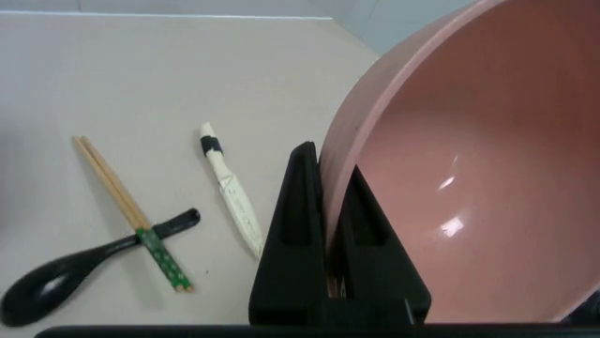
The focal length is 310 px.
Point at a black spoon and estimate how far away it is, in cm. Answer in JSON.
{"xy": [65, 276], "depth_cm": 23.7}
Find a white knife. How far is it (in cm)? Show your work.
Location: (232, 192)
Edges: (221, 196), (242, 186)
Span in the image = √((242 − 221)² + (196 − 186)²) = 23 px
Actual span ≈ 2.8 cm
Depth = focal length × actual span ÷ span in the image = 310 × 2.8 ÷ 23 = 37.7 cm
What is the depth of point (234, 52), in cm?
62.6
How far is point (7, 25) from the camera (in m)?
0.470
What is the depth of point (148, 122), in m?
0.413
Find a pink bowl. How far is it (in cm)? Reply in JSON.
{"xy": [478, 160], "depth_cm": 15.6}
